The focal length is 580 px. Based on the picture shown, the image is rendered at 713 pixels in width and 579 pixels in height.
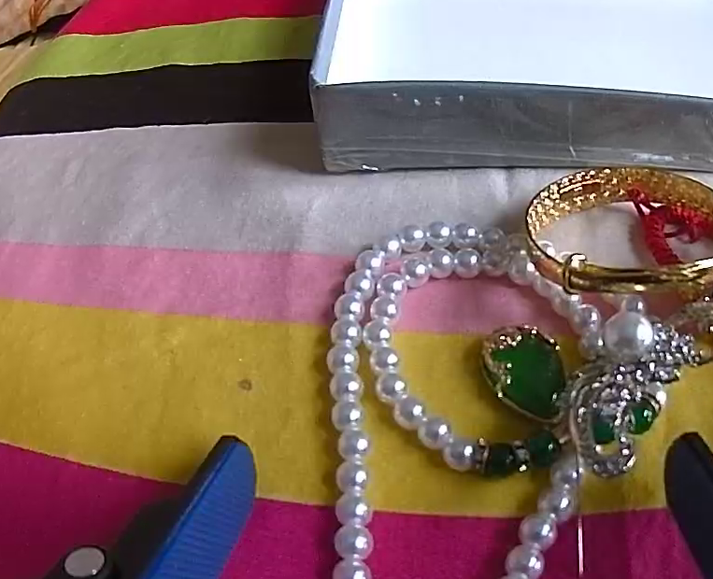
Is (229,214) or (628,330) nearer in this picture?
(628,330)

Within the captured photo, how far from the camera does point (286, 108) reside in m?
0.208

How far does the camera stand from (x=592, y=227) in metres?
0.159

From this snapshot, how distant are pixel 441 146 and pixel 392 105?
0.021 meters

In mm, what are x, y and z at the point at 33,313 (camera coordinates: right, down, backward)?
(-103, 7, -161)

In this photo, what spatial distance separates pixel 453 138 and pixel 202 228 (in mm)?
81

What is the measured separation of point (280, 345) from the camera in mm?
145

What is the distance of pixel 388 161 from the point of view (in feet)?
0.573

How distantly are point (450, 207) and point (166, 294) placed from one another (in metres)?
0.087

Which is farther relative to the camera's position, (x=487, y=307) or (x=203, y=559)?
(x=487, y=307)

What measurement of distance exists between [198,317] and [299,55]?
134 millimetres

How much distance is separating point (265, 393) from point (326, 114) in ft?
0.262

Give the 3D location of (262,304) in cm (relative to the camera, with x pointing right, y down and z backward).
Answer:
(-2.5, 0.4, -15.4)

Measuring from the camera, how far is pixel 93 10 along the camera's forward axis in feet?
0.983

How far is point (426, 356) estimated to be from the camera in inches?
5.47

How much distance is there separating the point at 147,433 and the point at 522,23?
22.3 centimetres

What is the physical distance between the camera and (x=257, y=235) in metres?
0.169

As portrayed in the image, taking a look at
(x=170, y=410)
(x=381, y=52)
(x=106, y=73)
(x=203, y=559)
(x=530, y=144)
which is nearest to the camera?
(x=203, y=559)

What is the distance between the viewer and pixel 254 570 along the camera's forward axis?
11.2 centimetres

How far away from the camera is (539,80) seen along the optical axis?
8.01 inches

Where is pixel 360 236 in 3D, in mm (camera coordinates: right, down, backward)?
(1, -15, -165)

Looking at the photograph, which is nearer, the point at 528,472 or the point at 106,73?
the point at 528,472

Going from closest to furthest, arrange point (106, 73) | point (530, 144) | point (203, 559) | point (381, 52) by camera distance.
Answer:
point (203, 559) → point (530, 144) → point (381, 52) → point (106, 73)
